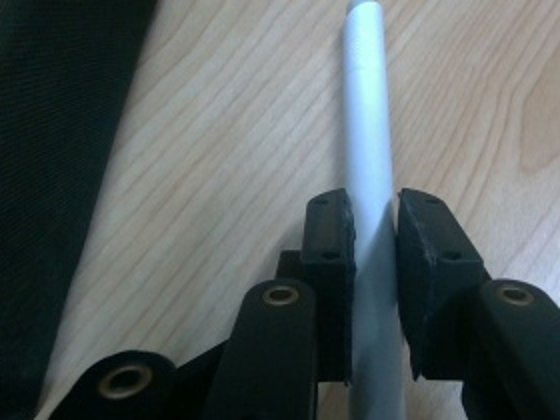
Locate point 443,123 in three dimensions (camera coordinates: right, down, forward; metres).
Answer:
(0.048, -0.026, 0.122)

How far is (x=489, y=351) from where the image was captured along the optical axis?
0.204 feet

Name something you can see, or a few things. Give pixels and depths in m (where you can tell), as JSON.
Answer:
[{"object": "black case", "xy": [3, 175]}, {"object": "white pen", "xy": [369, 125], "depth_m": 0.101}]

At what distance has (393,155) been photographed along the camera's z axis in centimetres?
11.3

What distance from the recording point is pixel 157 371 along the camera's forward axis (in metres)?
0.062

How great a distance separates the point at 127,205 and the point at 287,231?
0.148ft

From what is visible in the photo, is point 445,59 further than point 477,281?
Yes

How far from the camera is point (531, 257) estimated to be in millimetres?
105

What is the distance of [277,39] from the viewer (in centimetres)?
14.1

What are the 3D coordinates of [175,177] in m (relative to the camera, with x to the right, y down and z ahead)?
(-0.029, -0.009, 0.126)

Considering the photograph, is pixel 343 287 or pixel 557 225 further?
pixel 557 225

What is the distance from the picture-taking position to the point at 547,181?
0.112m

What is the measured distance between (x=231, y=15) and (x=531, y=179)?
4.27 inches

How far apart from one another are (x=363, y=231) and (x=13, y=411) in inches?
3.38

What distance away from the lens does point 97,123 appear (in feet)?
0.406

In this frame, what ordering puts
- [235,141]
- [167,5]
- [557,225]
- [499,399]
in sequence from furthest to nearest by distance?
[167,5], [235,141], [557,225], [499,399]

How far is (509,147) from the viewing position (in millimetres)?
117
